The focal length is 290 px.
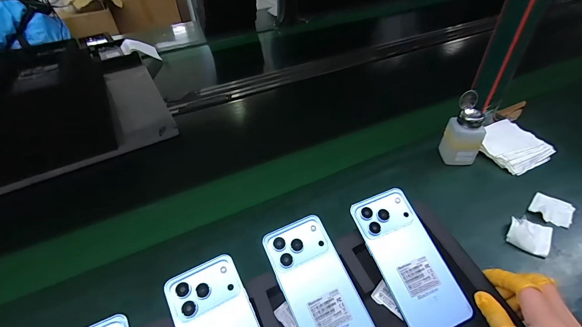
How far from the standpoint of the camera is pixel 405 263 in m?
0.349

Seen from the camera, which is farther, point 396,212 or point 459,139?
point 459,139

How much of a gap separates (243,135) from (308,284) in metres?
0.583

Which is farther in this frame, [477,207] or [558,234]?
[477,207]

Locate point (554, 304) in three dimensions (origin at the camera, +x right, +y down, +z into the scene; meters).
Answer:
(0.250, 0.134, 0.279)

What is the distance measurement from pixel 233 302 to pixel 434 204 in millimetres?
371

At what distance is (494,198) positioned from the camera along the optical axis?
50.6 centimetres

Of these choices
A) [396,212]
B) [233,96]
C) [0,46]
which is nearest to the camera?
[396,212]

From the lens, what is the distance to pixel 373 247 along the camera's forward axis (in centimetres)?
35.4

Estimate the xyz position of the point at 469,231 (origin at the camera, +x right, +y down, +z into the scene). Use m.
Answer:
(0.281, 0.107, 0.465)

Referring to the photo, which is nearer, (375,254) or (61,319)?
(375,254)

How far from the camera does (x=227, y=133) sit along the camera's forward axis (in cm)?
82.5

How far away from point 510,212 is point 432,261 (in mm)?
231

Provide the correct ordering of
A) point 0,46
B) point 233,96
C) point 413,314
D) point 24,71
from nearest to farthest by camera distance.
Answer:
point 413,314, point 24,71, point 233,96, point 0,46

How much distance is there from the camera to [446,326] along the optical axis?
32.2 centimetres

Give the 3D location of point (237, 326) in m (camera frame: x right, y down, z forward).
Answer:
(-0.056, 0.171, 0.308)

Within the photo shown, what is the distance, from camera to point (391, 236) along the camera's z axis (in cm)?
36.1

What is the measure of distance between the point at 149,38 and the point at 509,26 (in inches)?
82.32

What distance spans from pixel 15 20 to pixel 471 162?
169.9 cm

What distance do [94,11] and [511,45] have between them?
1917mm

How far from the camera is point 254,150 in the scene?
87.0 centimetres

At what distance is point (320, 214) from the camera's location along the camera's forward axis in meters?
0.477

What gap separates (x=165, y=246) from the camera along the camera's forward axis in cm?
44.2
